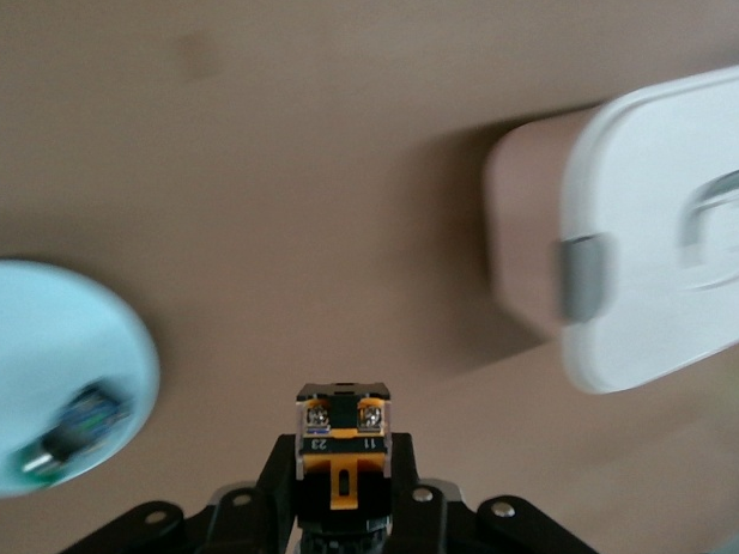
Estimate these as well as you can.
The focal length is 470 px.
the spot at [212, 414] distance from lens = 42 cm
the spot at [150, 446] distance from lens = 40 cm
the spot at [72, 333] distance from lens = 35 cm
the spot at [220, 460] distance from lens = 43 cm
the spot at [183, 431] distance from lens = 41 cm
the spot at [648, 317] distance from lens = 36 cm
